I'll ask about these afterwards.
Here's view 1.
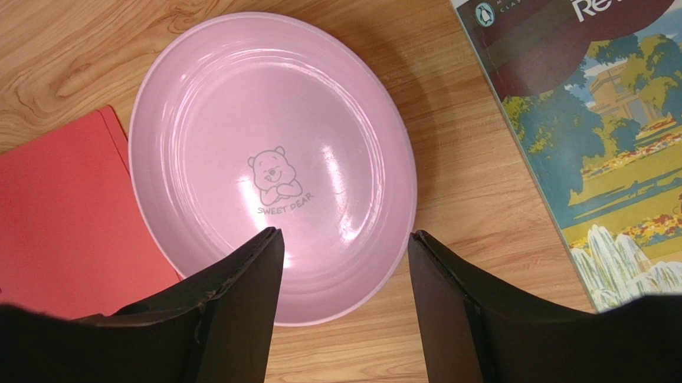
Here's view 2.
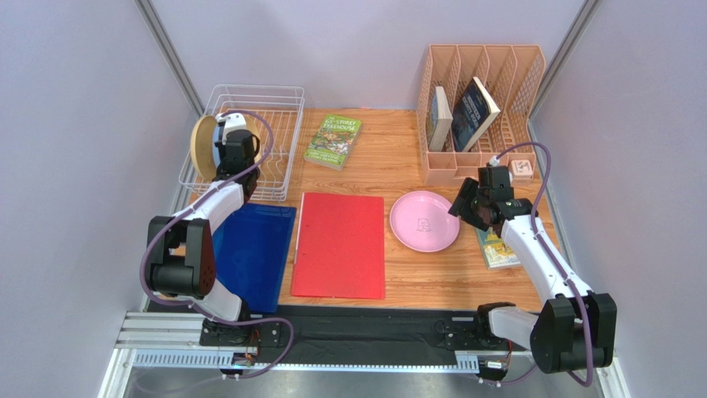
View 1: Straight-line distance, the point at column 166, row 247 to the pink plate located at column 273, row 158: 4 inches.
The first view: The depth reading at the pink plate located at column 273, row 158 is 10 inches.
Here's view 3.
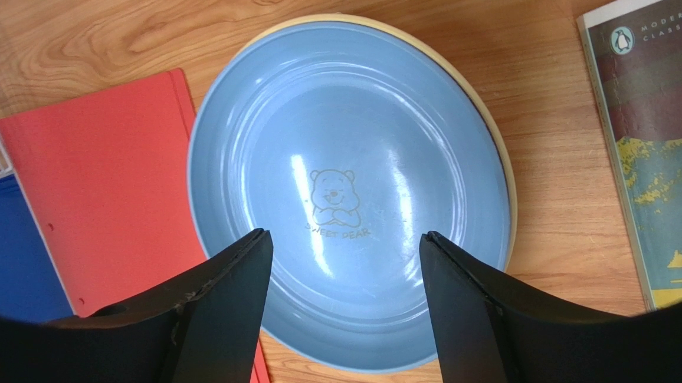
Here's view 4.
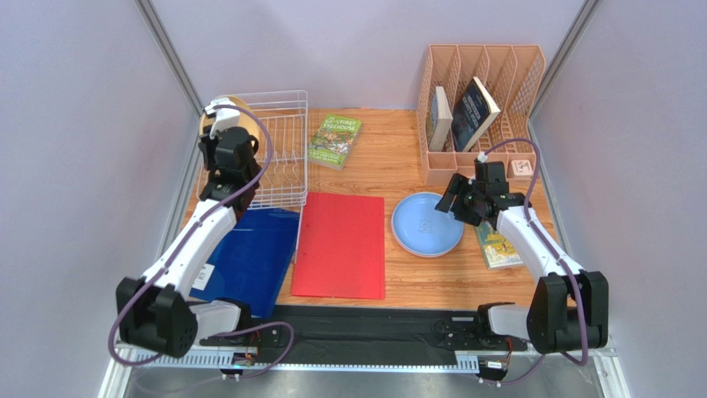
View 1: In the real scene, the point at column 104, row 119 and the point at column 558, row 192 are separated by 12 inches, point to point.
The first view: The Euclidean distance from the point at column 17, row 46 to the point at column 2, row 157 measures 4 inches.
